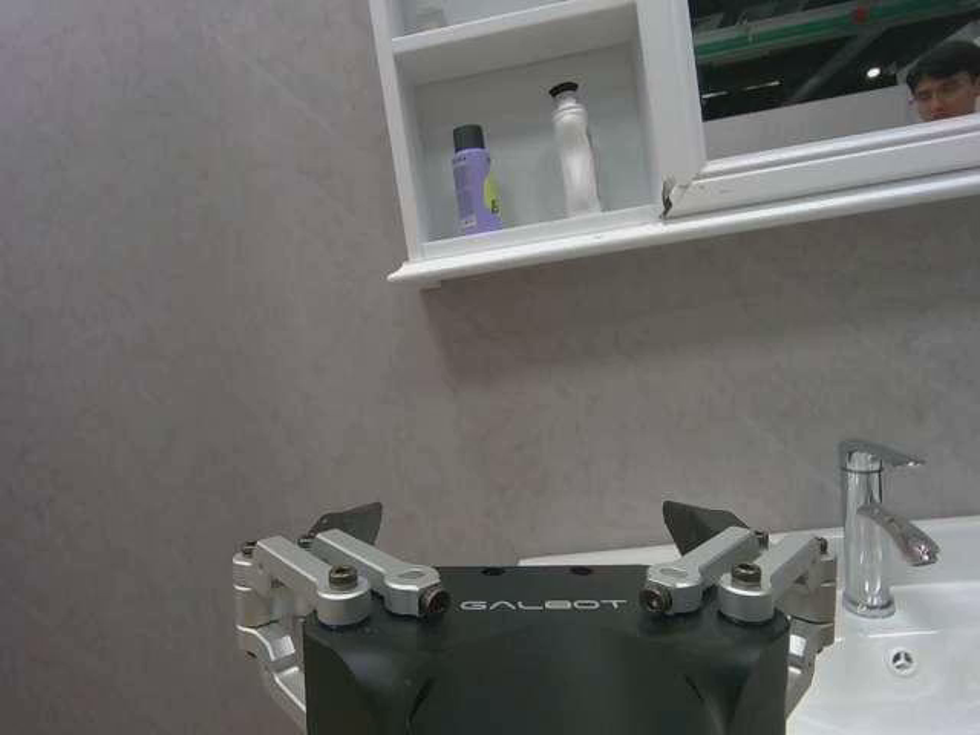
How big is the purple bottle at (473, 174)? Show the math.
True span ≈ 11.4 cm
Endpoints: (467, 127), (482, 231)
Span in the image = √((482 − 467)² + (231 − 127)²) = 105 px
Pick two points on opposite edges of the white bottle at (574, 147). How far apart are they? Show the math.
True span ≈ 14.2 cm
Endpoints: (565, 83), (584, 213)
Span in the image = √((584 − 565)² + (213 − 83)²) = 131 px
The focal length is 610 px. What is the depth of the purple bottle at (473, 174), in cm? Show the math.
Depth = focal length × true span ÷ span in the image = 610 × 11.4 ÷ 105 = 66.2 cm
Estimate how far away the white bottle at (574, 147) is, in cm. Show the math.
Depth = focal length × true span ÷ span in the image = 610 × 14.2 ÷ 131 = 66.1 cm
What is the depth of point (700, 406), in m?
0.734
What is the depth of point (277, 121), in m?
0.769
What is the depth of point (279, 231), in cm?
78.4
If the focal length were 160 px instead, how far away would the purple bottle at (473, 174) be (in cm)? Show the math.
Depth = focal length × true span ÷ span in the image = 160 × 11.4 ÷ 105 = 17.4 cm
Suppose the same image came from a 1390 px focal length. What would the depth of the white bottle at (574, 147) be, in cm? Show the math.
Depth = focal length × true span ÷ span in the image = 1390 × 14.2 ÷ 131 = 150.7 cm
